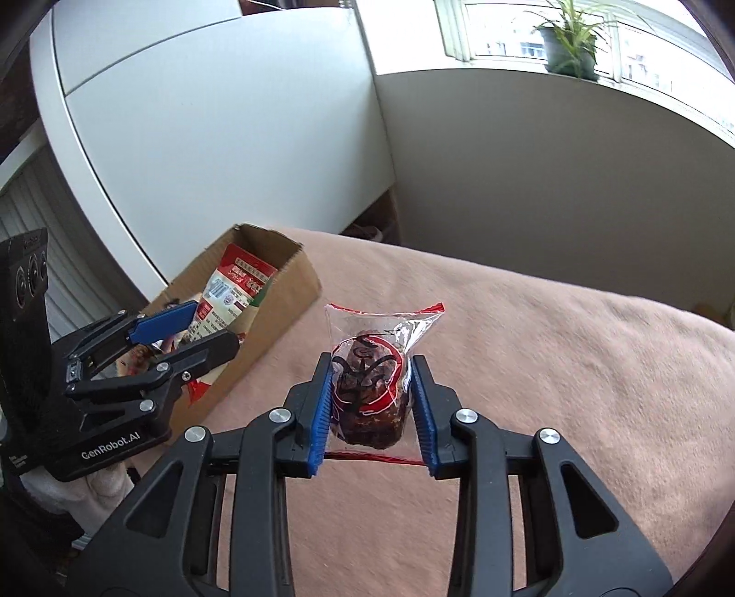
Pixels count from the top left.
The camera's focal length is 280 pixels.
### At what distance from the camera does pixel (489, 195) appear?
0.621 m or so.

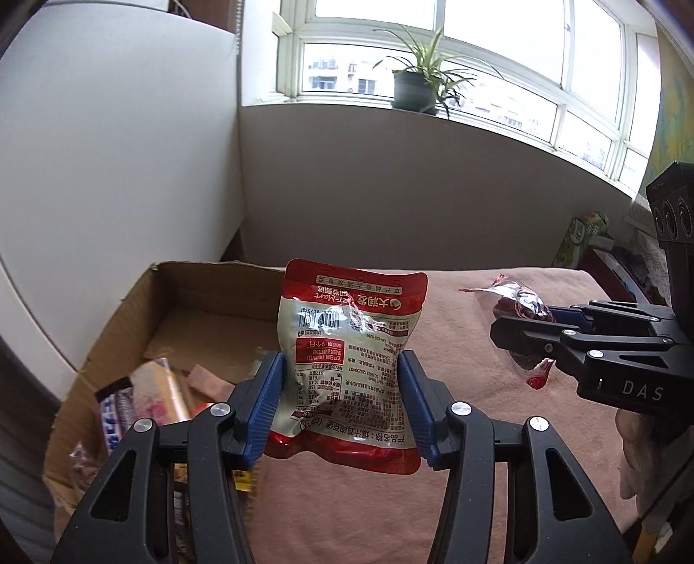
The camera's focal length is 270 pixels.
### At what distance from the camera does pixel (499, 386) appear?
0.232 m or so.

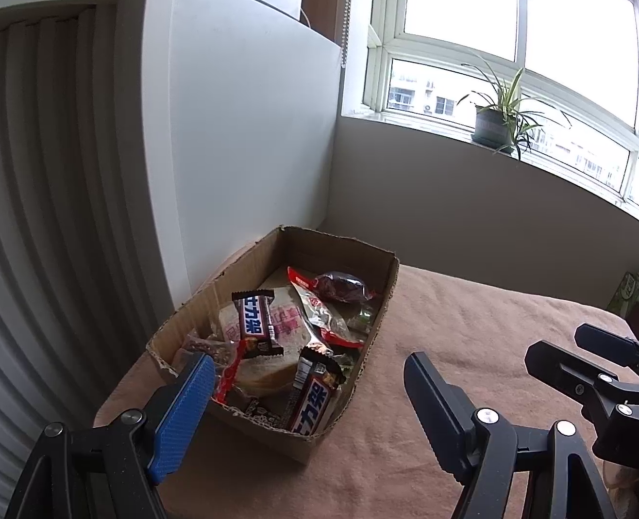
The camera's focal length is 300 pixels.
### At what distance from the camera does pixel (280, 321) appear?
0.269 m or so.

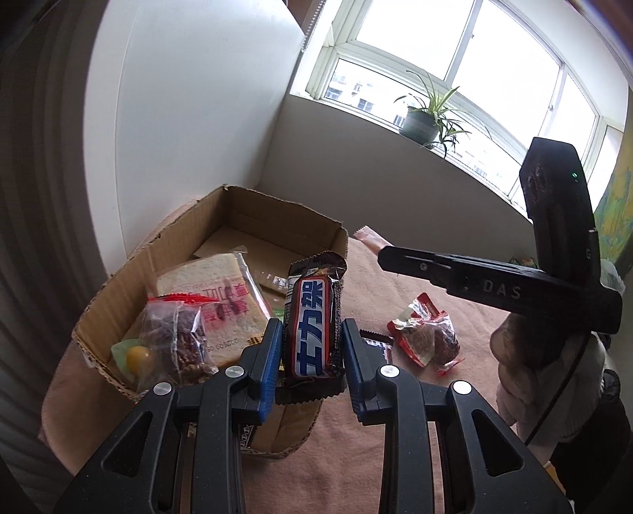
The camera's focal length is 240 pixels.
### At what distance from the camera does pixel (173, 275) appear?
0.187 m or so.

